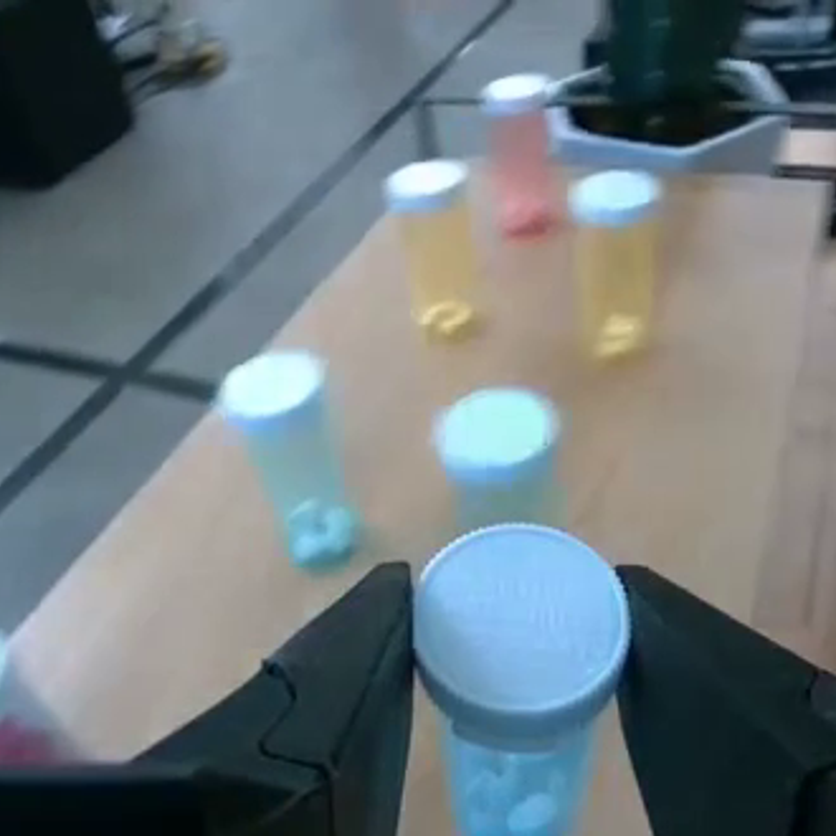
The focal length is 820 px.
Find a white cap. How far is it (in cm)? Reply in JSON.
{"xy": [523, 621], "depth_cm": 9.6}
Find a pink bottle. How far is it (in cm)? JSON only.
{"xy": [510, 97], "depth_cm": 32.6}
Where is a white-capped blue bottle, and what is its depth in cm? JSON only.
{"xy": [274, 388], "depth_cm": 20.4}
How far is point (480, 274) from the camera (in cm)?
34.3
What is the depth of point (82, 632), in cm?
23.4
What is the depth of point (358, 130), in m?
3.020
